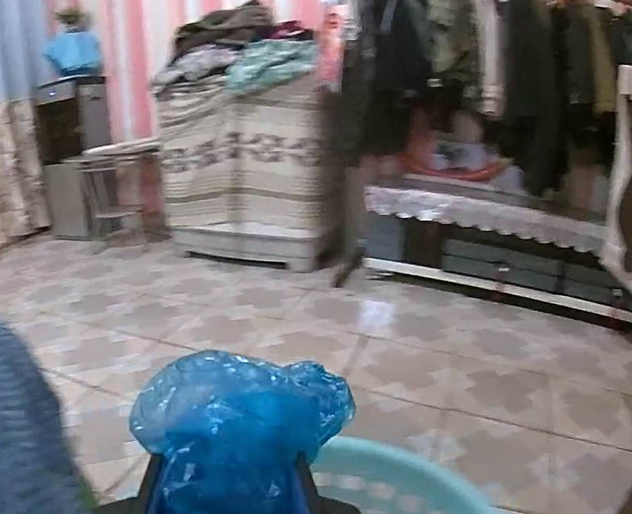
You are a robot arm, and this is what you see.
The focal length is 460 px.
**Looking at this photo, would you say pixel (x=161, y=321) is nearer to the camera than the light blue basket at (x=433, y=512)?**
nope

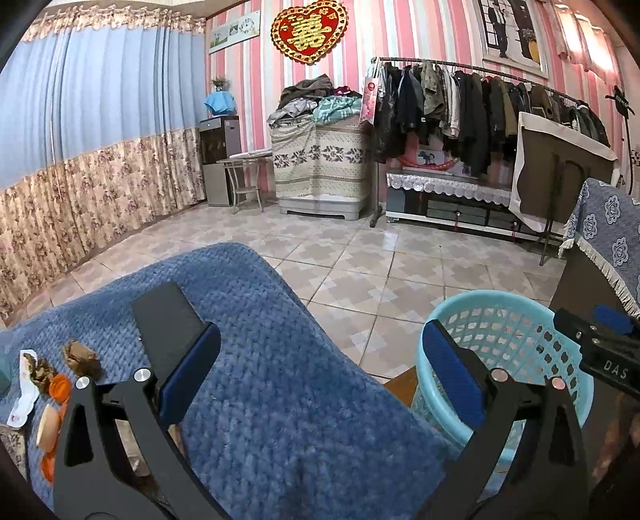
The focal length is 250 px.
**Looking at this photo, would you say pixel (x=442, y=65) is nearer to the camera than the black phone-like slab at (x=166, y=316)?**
nope

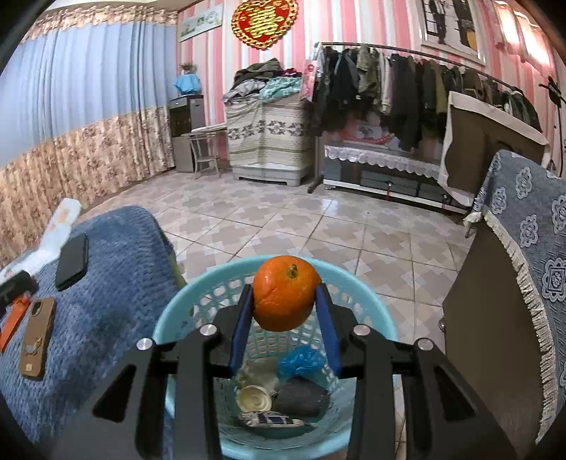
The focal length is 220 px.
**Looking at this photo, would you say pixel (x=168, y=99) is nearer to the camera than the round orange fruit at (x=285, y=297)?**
nope

